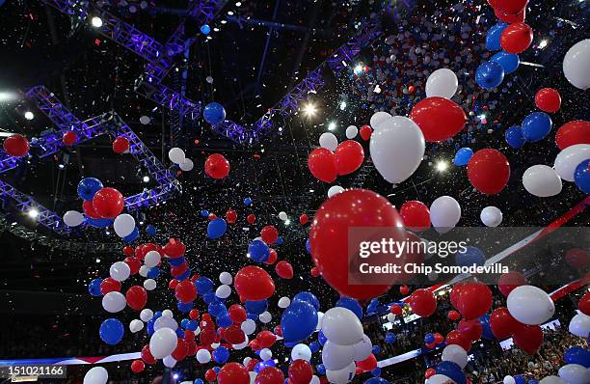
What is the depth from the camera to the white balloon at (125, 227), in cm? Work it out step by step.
Opposite edges: (123, 213), (123, 238)
Real size across the line of sight: about 25.3 cm
Size in the image = 238 - 213 = 25 px
Focal length: about 400 px
Depth = focal length * real size / size in the image = 400 * 25.3 / 25 = 404.8 cm
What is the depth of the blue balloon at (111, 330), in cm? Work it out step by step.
Opposite edges: (111, 318), (111, 345)
Real size across the line of sight: about 28.5 cm
Size in the image = 345 - 318 = 27 px
Depth = focal length * real size / size in the image = 400 * 28.5 / 27 = 422.2 cm
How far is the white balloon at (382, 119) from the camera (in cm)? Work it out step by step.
Opposite edges: (371, 127), (389, 113)
Real size across the line of sight: about 19.7 cm
Size in the image = sqrt((389 - 371)^2 + (127 - 113)^2) = 23 px
Depth = focal length * real size / size in the image = 400 * 19.7 / 23 = 342.6 cm
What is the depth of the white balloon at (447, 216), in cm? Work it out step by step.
Opposite edges: (443, 195), (443, 233)
Real size across the line of sight: about 30.9 cm
Size in the image = 233 - 195 = 38 px
Depth = focal length * real size / size in the image = 400 * 30.9 / 38 = 325.3 cm
